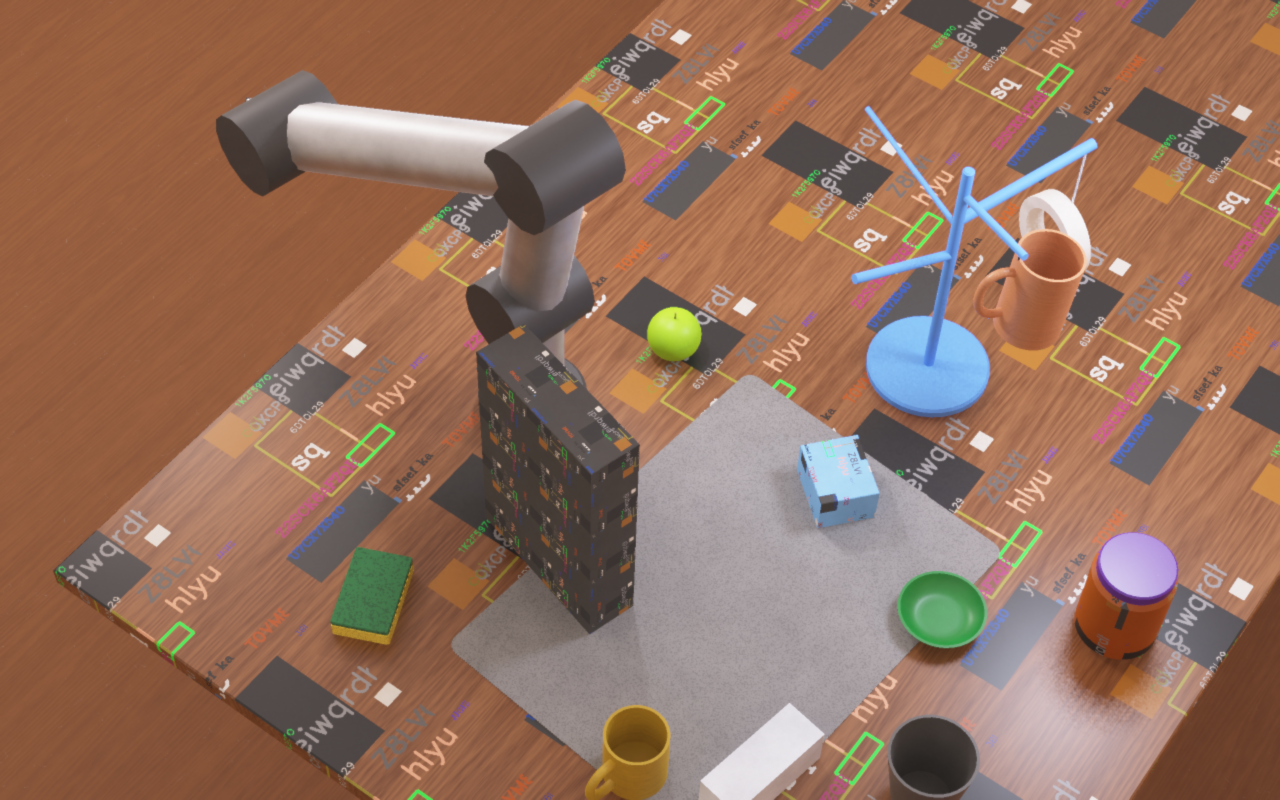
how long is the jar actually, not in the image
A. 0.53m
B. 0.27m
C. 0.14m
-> C
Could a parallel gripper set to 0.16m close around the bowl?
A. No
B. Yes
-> B
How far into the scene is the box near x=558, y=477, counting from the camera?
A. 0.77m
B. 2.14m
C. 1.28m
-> B
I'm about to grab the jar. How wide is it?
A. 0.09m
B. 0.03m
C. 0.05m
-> A
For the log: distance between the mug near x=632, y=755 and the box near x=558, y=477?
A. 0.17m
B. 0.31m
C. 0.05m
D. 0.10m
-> B
